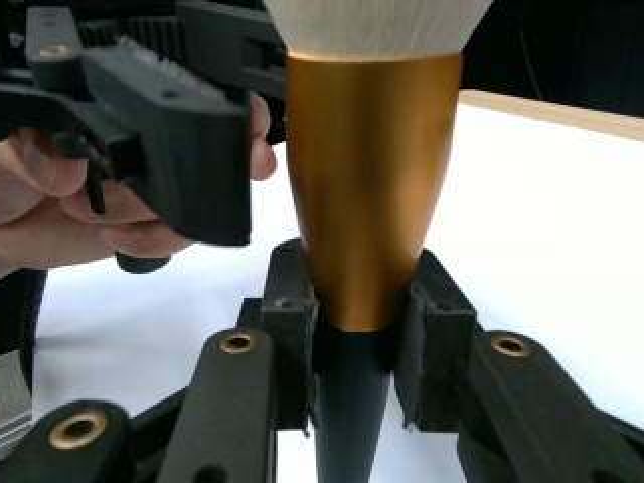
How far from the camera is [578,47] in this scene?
121.2 centimetres

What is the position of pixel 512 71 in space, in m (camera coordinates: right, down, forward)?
(0.565, -0.507, 1.317)

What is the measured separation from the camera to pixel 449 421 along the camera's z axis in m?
0.076

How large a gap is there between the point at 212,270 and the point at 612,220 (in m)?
0.288

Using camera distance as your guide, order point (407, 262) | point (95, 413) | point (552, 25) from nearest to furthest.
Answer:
point (95, 413)
point (407, 262)
point (552, 25)

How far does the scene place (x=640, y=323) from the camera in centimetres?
23.0

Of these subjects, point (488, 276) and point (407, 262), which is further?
point (488, 276)

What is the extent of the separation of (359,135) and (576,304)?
23.4 centimetres

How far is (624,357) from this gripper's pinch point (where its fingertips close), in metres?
0.181

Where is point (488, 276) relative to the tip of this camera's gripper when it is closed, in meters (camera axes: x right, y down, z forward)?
(0.100, 0.016, 0.166)

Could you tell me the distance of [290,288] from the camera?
3.09 inches

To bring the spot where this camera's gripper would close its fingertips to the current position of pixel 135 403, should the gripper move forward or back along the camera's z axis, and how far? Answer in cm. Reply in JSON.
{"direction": "forward", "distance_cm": 13.2}

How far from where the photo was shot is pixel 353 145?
6.4 cm

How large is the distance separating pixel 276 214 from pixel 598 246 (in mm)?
246

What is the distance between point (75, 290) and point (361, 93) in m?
0.363

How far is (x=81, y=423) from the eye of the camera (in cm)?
5.5

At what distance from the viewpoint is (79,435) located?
54 millimetres

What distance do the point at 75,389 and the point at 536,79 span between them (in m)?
1.450

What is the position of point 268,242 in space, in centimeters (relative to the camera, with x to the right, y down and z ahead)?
(-4.4, 0.1, 36.0)

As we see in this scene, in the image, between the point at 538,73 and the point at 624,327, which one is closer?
the point at 624,327

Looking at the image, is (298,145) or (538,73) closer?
(298,145)

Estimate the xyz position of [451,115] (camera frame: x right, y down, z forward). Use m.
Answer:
(0.020, -0.019, 0.068)

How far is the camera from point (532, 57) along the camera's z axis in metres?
1.302

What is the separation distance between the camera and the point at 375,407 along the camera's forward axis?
0.305ft

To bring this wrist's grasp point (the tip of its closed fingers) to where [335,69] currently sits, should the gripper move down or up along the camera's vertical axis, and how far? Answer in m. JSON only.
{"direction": "up", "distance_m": 0.030}

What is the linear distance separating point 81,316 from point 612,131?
51.5 cm

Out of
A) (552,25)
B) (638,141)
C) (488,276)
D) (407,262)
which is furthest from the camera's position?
(552,25)
